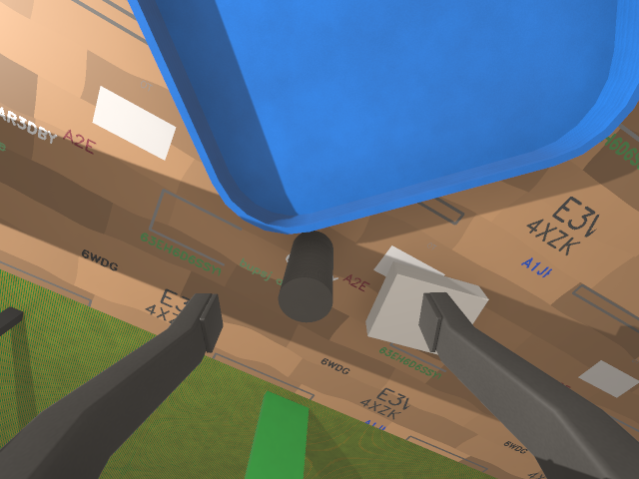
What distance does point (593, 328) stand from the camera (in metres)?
0.30

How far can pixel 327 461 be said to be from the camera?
1.90 metres

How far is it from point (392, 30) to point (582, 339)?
33.1cm

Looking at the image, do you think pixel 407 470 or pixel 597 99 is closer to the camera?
pixel 597 99

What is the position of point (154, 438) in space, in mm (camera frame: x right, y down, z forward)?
(-996, 1201, 1875)

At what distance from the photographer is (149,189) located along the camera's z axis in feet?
0.84

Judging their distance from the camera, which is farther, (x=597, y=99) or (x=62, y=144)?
(x=62, y=144)

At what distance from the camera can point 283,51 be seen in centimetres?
20.9

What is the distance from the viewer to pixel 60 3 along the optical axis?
20.5 centimetres

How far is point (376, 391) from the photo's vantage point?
1.141 ft

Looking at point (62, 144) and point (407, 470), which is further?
point (407, 470)

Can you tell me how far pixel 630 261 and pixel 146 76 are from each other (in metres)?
0.41

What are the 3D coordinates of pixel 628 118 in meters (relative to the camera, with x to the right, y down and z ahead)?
(0.218, -0.086, 0.219)

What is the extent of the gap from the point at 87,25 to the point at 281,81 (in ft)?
0.44

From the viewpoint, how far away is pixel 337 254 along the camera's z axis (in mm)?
276

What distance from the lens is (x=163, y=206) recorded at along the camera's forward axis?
26.4 centimetres

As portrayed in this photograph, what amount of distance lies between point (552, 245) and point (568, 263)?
0.03 metres

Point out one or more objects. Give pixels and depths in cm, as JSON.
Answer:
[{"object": "cylinder", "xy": [309, 278], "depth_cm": 19.9}, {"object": "box", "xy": [405, 302], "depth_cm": 26.8}]
